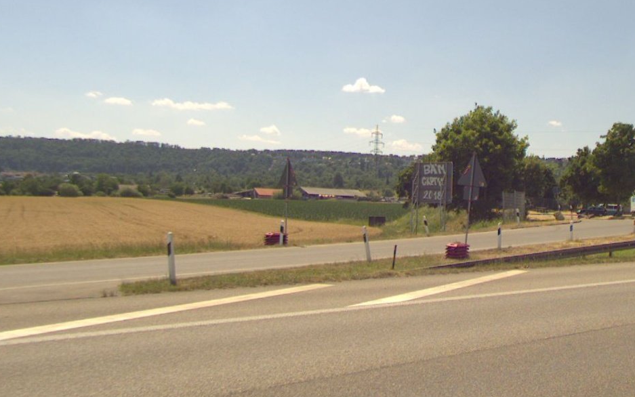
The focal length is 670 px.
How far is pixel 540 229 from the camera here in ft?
124

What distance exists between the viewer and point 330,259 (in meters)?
20.7

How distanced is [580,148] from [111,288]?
229ft

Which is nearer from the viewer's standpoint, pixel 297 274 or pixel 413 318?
pixel 413 318

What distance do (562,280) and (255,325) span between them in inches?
339

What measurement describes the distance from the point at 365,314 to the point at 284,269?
25.3ft

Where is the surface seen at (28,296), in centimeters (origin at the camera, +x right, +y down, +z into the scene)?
(-504, 168, 1280)

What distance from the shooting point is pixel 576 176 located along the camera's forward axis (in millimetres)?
72265

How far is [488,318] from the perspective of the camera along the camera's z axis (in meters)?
9.55

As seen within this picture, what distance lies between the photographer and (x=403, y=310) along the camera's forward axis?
34.6 feet

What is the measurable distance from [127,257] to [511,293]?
12975 millimetres

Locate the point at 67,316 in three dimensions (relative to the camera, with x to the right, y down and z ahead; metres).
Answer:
(-3.55, 1.64, 10.31)

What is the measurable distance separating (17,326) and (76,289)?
4257 millimetres

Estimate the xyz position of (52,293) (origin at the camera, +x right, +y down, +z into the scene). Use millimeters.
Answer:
(-4804, 1687, 13247)

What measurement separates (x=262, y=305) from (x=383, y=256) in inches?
438

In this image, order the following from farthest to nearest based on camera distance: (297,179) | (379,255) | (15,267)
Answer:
(297,179) > (379,255) > (15,267)

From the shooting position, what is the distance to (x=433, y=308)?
34.9 ft

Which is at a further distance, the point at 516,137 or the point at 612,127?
the point at 612,127

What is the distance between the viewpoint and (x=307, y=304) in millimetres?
11213

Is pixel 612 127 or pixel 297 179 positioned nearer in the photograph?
pixel 297 179

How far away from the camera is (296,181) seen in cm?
2764

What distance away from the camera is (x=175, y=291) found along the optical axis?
44.0 ft

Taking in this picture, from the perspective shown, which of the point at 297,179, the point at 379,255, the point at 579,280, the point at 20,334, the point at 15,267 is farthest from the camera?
the point at 297,179
